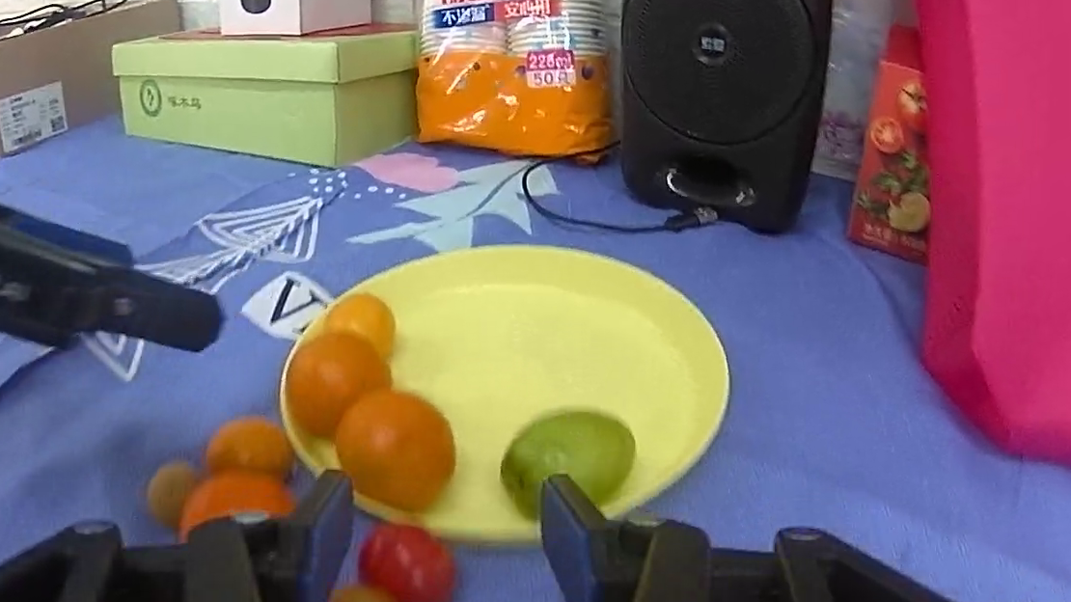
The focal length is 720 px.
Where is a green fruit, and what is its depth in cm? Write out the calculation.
Location: (582, 445)
Opposite edges: (501, 473), (635, 447)
Apparent span = √((635 − 501)² + (473 − 447)²) = 136 px
Actual span ≈ 4.5 cm
Distance from the camera = focal length × actual span ÷ apparent span = 720 × 4.5 ÷ 136 = 23.8 cm
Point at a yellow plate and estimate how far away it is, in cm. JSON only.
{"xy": [508, 336], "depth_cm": 32.8}
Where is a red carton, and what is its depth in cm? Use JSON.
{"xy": [893, 209], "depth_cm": 35.1}
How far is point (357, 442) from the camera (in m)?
0.23
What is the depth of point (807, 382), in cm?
28.4
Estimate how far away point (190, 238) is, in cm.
42.3
